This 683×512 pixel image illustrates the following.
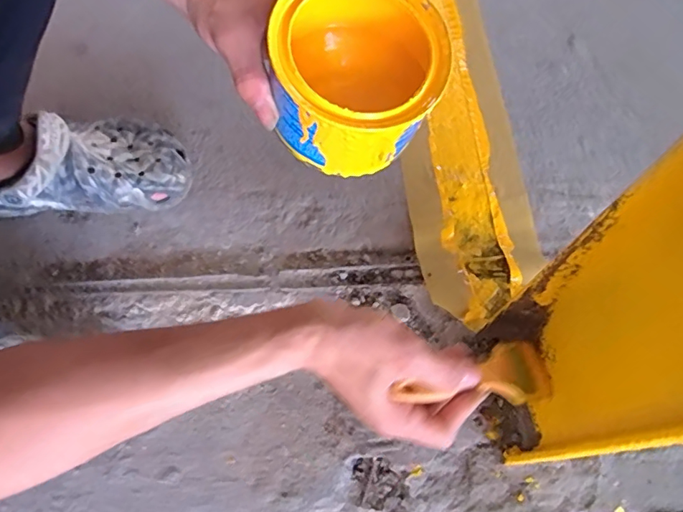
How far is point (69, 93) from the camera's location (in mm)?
615

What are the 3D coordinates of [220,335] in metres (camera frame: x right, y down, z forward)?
(-0.077, 0.050, 0.320)

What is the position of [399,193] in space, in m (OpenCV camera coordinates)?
(0.066, -0.072, 0.580)

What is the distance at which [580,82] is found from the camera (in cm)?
67.4

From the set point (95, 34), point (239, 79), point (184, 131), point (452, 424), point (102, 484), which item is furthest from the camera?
point (95, 34)

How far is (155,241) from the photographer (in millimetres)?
544

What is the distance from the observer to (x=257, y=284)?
516 millimetres

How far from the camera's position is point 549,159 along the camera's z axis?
0.610 m

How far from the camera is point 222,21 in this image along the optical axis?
311mm

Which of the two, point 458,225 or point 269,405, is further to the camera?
point 458,225

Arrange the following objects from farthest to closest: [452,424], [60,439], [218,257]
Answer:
[218,257] > [452,424] > [60,439]

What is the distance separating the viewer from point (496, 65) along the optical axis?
675mm

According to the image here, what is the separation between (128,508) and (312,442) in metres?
0.166

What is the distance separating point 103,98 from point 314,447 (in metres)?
0.484

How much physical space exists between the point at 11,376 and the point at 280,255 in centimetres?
29.4

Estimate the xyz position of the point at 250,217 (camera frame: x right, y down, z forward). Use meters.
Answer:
(-0.100, -0.042, 0.558)

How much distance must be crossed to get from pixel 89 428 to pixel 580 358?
32.3 centimetres

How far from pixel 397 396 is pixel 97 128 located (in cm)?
43.4

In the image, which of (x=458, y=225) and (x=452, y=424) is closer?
(x=452, y=424)

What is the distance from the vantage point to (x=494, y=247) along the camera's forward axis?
553mm

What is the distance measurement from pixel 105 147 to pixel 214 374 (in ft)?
1.080

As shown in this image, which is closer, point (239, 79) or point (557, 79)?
point (239, 79)

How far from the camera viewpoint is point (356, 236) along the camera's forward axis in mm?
550
